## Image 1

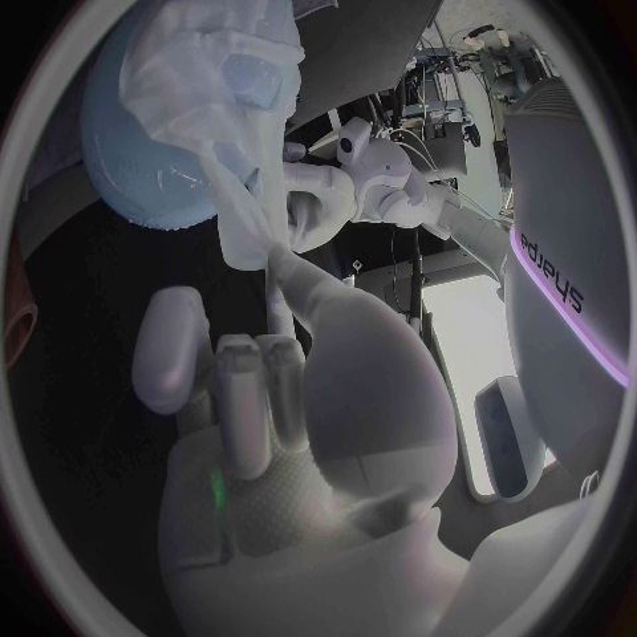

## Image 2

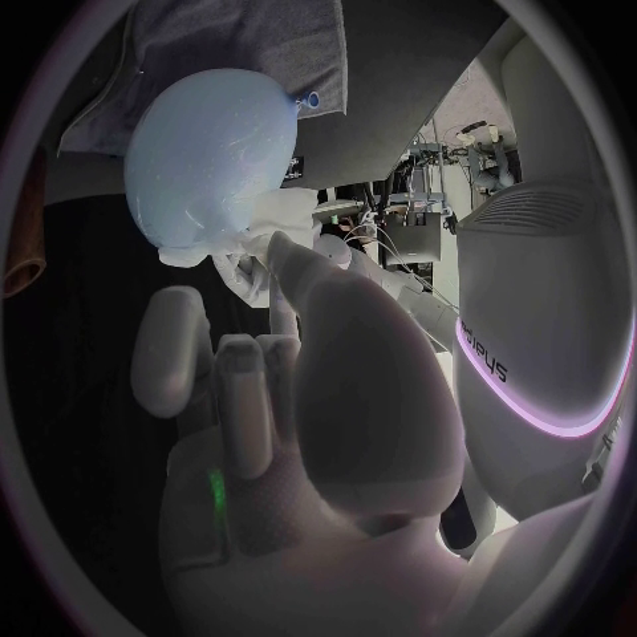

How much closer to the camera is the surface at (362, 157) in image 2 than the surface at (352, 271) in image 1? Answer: 2.40 m.
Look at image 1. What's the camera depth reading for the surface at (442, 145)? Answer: 0.84 m.
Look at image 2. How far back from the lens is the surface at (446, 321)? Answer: 0.41 m.
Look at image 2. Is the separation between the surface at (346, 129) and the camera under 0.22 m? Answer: No.
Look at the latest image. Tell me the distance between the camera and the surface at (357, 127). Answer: 0.28 m.
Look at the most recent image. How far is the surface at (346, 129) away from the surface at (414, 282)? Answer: 0.39 m.
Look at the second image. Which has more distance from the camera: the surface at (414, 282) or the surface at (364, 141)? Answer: The surface at (414, 282).
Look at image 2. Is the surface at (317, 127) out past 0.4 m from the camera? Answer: No.
